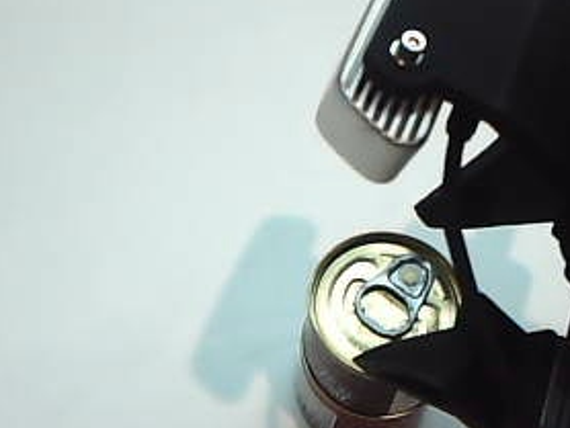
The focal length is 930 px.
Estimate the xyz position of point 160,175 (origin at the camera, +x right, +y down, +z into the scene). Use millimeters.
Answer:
(-57, -18, 433)

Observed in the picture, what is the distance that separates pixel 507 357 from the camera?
230mm

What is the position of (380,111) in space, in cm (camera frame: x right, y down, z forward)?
(2.0, -2.2, 19.8)

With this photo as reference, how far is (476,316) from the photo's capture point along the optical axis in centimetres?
24.3

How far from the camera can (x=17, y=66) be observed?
0.462m

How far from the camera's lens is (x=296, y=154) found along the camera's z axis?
44.3 centimetres

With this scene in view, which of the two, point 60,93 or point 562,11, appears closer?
point 562,11

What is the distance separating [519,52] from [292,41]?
0.958ft

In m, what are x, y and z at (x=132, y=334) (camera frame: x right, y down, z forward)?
(-0.062, 0.049, 0.391)

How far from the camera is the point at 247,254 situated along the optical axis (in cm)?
41.3

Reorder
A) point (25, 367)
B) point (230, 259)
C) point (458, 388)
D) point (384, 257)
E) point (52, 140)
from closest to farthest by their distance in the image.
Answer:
point (458, 388)
point (384, 257)
point (25, 367)
point (230, 259)
point (52, 140)

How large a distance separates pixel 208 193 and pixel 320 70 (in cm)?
9.4

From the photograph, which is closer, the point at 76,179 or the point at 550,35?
the point at 550,35

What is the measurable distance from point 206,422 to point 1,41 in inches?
8.76

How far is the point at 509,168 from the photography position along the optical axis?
261 mm

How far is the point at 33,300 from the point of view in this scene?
0.397 meters

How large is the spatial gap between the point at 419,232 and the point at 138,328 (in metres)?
0.131

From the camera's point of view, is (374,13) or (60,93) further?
(60,93)

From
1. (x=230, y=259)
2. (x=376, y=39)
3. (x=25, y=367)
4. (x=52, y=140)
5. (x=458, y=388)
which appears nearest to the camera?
(x=376, y=39)

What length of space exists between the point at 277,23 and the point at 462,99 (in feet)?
0.998

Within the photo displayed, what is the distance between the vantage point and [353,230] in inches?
16.66

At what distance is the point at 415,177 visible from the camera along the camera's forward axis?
440 millimetres

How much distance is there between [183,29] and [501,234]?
194 mm
